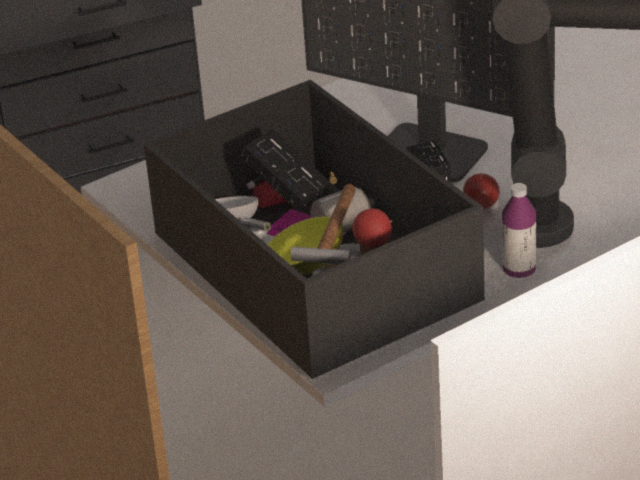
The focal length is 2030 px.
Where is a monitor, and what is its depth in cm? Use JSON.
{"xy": [418, 61], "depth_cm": 425.2}
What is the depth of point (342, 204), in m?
3.99
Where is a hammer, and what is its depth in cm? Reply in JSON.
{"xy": [329, 235], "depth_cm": 386.7}
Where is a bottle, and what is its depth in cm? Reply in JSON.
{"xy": [519, 234], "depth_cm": 393.4}
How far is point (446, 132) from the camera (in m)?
4.43
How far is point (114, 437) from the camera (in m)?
3.68
